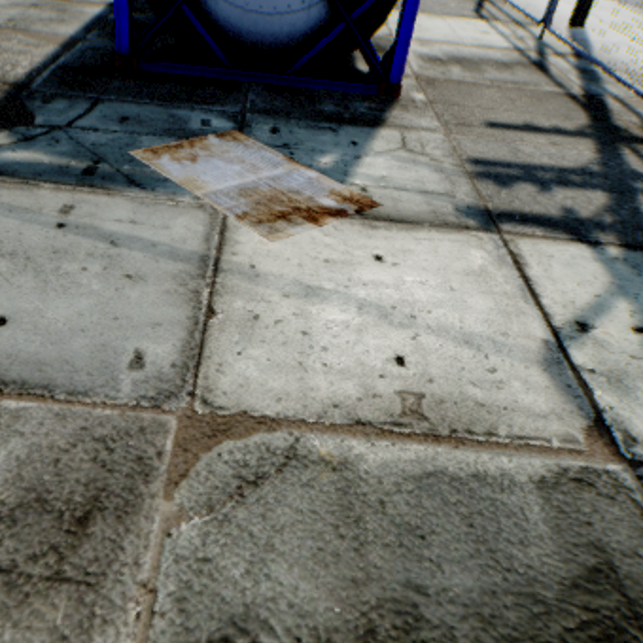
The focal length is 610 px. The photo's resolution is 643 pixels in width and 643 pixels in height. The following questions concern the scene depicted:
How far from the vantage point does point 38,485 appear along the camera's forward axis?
2.06 m

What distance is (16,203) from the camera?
3791 millimetres

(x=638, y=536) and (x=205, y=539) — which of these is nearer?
(x=205, y=539)

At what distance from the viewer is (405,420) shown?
2.69 m

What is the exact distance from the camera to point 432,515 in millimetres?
2275

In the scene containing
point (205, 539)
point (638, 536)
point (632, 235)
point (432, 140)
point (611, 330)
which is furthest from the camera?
point (432, 140)

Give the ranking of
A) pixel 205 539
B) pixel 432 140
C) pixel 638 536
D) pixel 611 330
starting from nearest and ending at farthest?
pixel 205 539 < pixel 638 536 < pixel 611 330 < pixel 432 140

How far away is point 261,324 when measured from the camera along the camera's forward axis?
3122mm

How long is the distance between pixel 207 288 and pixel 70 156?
2.00 metres

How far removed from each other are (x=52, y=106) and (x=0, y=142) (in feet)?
3.00

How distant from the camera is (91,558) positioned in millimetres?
1859

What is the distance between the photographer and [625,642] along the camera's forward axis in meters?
1.98

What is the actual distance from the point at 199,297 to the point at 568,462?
1.93 meters

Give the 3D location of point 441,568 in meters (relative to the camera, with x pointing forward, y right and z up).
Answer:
(2.08, 0.42, -0.87)

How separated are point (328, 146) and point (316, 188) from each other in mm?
890

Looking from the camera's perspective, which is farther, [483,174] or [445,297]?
[483,174]

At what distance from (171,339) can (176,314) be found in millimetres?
212

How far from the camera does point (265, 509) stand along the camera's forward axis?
2.16 metres

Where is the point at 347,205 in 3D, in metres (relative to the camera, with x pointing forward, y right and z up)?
(4.47, 0.15, 0.79)

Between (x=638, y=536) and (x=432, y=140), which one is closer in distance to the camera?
(x=638, y=536)

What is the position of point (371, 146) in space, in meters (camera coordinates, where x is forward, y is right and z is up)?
(5.52, 0.39, 1.45)

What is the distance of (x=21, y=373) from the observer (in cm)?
253

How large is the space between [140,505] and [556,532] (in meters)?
1.56
